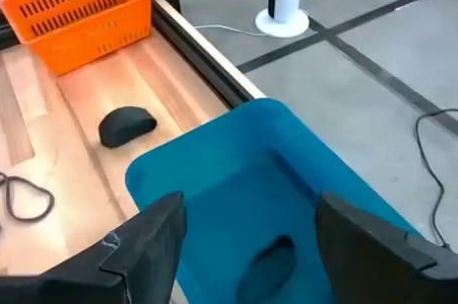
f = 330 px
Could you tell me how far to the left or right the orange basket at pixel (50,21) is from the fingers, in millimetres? 233 mm left
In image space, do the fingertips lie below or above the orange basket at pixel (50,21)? below
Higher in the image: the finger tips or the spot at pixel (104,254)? the finger tips
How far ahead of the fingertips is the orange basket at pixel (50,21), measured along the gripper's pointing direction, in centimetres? 36 cm
